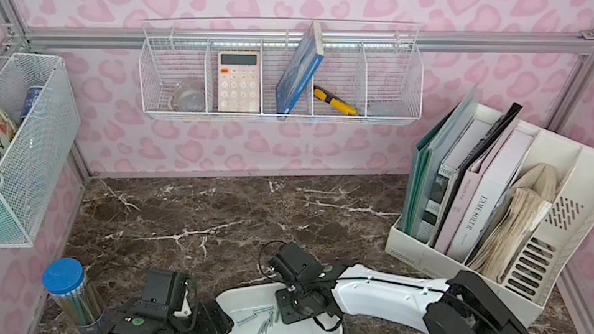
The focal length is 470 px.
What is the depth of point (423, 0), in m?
0.934
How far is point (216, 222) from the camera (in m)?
1.139
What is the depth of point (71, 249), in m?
1.090
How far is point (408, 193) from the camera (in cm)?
92.1
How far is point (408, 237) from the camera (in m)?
0.992
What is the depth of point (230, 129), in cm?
117.2
